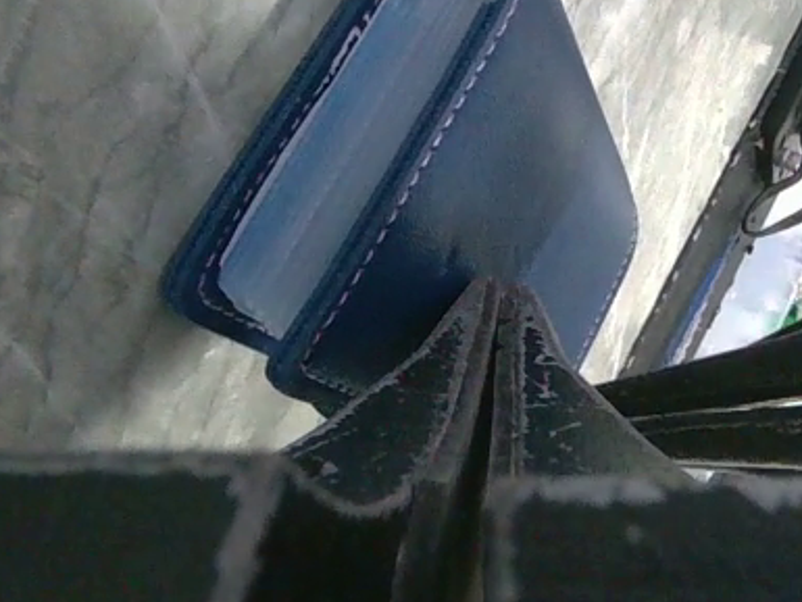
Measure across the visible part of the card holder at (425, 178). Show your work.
Real span ≈ 6.6 cm
Edge pixels: (313, 402), (567, 23)
Apparent span = sqrt((567 - 313)^2 + (402 - 23)^2) = 456 px
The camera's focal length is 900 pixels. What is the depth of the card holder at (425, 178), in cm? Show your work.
Distance from the camera = focal length * real span / apparent span = 900 * 6.6 / 456 = 13.0 cm
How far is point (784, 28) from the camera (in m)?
0.38
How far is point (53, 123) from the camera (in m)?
0.10
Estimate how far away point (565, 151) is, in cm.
15.3
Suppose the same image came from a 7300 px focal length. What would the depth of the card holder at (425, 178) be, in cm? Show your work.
Distance from the camera = focal length * real span / apparent span = 7300 * 6.6 / 456 = 105.7 cm
